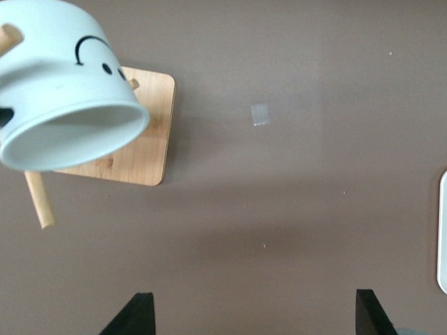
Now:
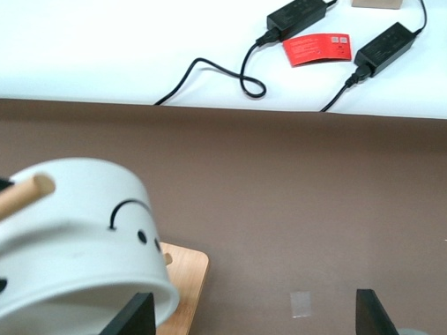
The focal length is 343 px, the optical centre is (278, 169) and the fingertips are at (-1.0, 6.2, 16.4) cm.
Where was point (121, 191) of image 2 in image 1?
[77, 28]
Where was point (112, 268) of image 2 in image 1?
[89, 95]
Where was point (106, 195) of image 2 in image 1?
[65, 33]
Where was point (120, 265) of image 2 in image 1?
[95, 93]
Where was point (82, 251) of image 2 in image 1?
[61, 84]
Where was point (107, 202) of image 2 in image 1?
[68, 40]
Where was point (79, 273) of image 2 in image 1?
[66, 101]
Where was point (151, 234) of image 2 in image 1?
[114, 66]
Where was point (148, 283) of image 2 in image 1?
[122, 105]
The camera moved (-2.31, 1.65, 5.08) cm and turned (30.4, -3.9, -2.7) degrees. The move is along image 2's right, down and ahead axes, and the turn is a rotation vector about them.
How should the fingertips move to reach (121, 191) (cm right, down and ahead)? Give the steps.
Match in image 1: (77, 28)
Lens distortion: small, but the parallax is too slight for a reliable depth
Depth by eye: about 19.6 cm
Right of the camera = (x - centre x) * depth / focal length = (121 - 278) * 19.6 / 343 = -9.0 cm
Down from the camera = (y - centre y) * depth / focal length = (191 - 169) * 19.6 / 343 = 1.3 cm
From the fingertips = (right, down, depth) - fingertips = (-9.0, 1.3, 19.6) - (-1.0, 6.2, 16.4) = (-8.0, -4.9, 3.2) cm
If I closed now, would that point be between the fingertips? no
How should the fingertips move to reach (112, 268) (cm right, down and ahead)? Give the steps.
Match in image 1: (89, 95)
Lens distortion: small
Without the rotation = (89, 95) rotated by (-30.4, 3.9, 2.7) degrees = (114, 273)
Disparity in y = 273 - 268 = 5 px, too small to triangulate
Depth by eye: about 15.7 cm
Right of the camera = (x - centre x) * depth / focal length = (112 - 278) * 15.7 / 343 = -7.6 cm
Down from the camera = (y - centre y) * depth / focal length = (268 - 169) * 15.7 / 343 = 4.5 cm
From the fingertips = (right, down, depth) - fingertips = (-7.6, 4.5, 15.7) - (-1.0, 6.2, 16.4) = (-6.6, -1.7, -0.7) cm
If I closed now, would that point be between the fingertips? no
